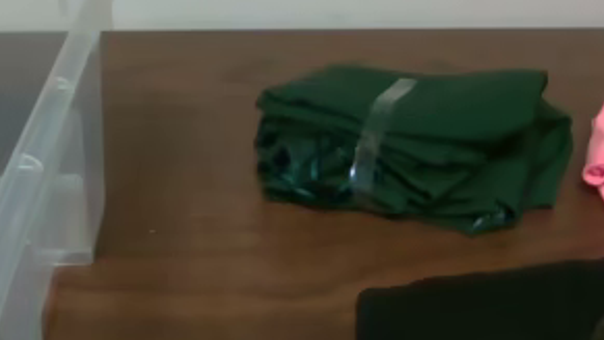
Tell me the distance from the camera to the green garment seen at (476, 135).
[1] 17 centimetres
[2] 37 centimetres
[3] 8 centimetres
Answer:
[2]
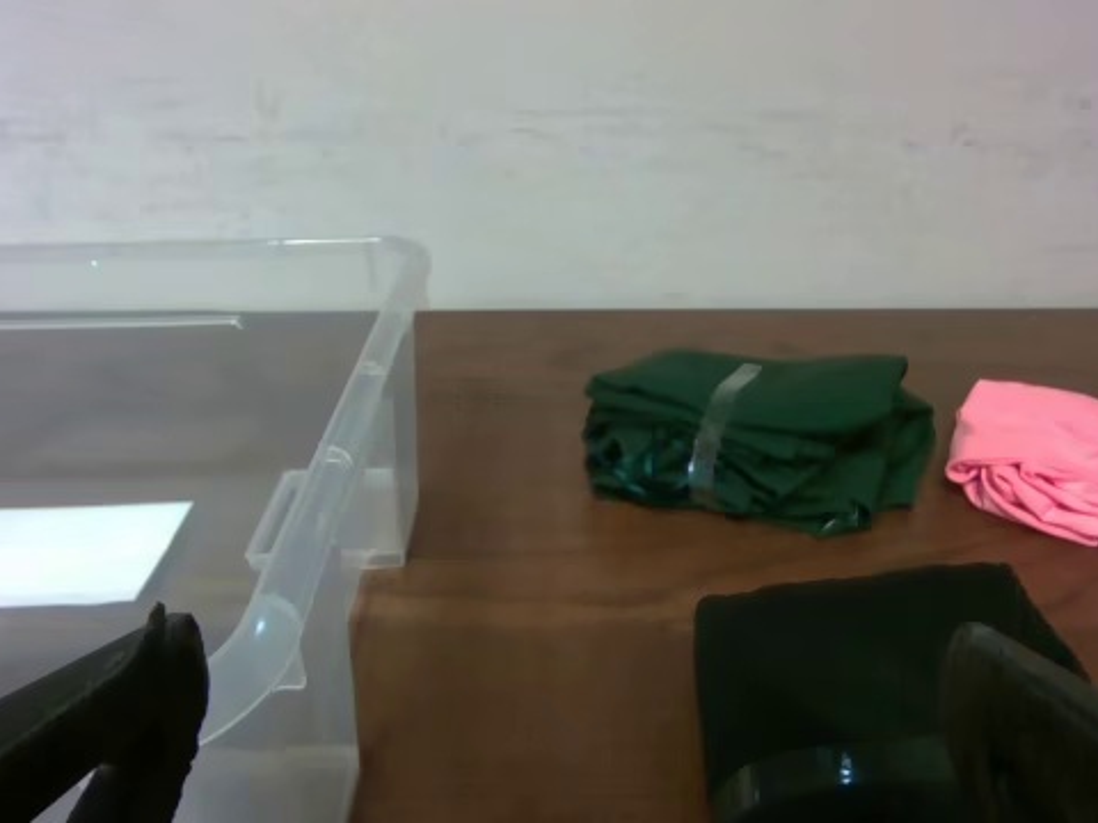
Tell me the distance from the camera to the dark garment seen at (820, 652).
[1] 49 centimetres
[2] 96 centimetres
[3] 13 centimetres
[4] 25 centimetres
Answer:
[4]
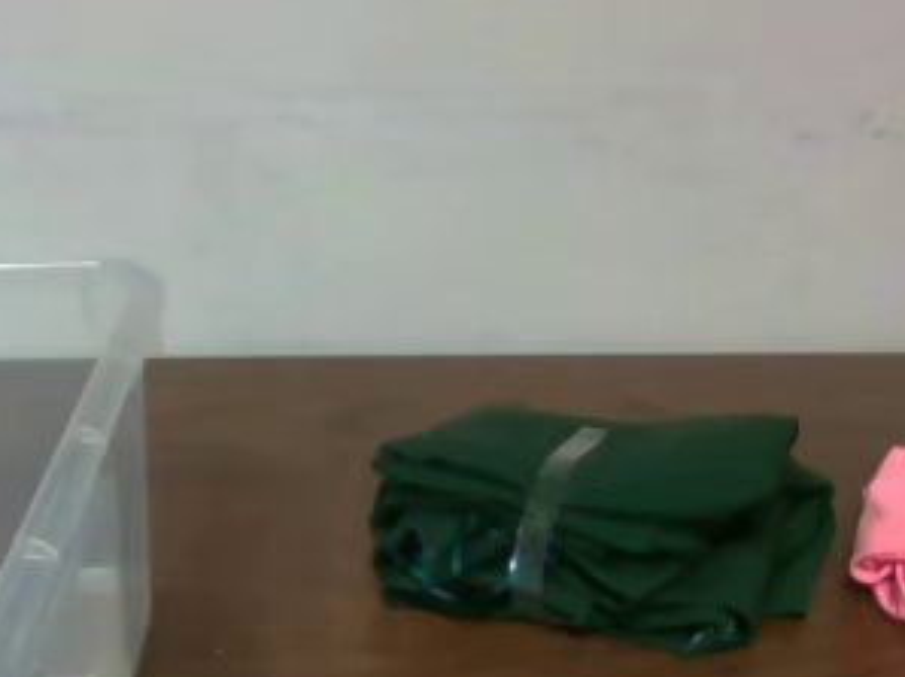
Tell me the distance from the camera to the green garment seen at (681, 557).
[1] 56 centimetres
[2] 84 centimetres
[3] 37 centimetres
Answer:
[3]
